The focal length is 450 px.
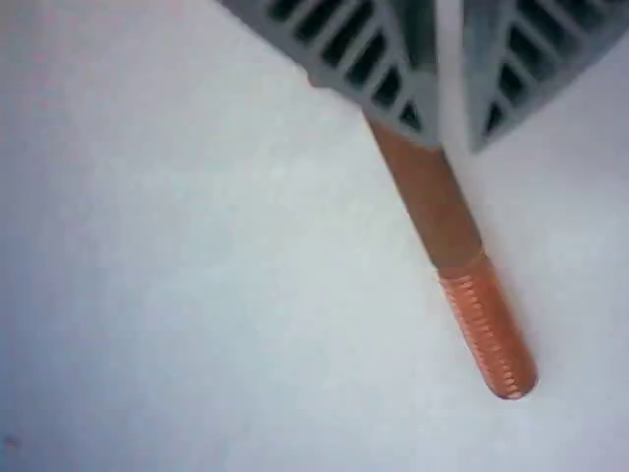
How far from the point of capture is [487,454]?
156 mm

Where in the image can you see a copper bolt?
(462, 266)

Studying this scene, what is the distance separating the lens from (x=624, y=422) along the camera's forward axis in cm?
15.8

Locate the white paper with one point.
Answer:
(148, 247)

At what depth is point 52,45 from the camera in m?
0.192
